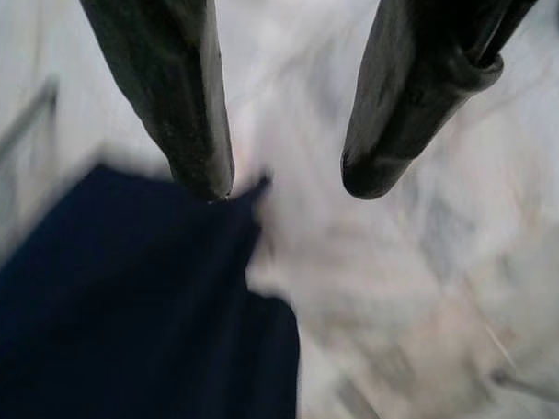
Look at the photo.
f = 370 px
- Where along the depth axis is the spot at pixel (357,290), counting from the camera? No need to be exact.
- 30 inches
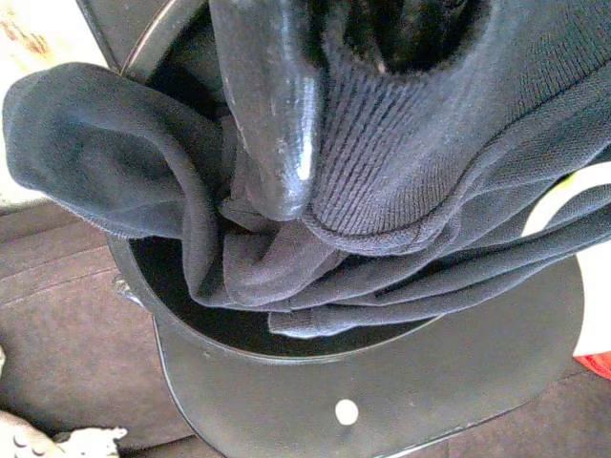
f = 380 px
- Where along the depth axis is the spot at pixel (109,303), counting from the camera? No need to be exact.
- 22 inches
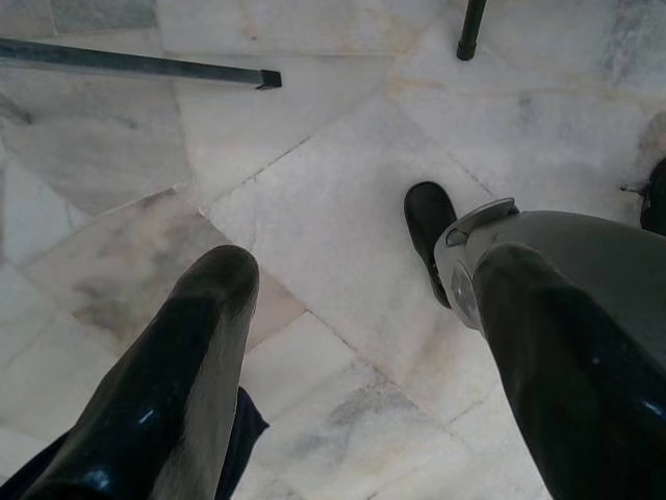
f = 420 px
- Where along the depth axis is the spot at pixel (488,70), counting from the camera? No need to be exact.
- 22 inches
